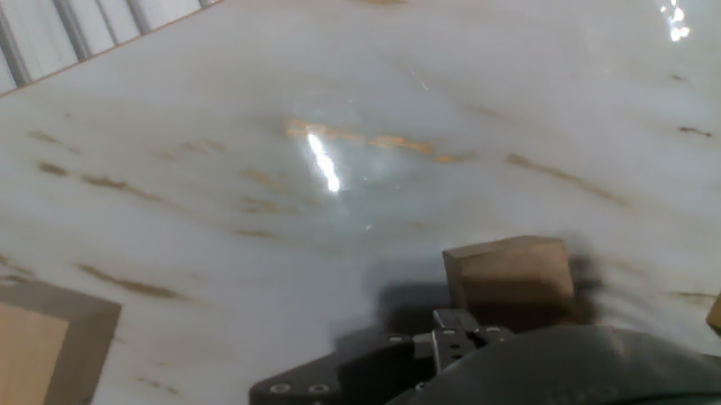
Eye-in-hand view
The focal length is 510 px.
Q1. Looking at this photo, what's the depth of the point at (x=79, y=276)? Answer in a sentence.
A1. In this image, the depth of the point at (x=79, y=276) is roughly 0.334 m.

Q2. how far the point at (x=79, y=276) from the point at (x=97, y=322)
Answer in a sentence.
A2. A straight line from the point at (x=79, y=276) to the point at (x=97, y=322) would be 0.045 m long.

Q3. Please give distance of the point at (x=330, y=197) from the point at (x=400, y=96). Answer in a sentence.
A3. The estimated distance from the point at (x=400, y=96) to the point at (x=330, y=197) is 0.081 m.

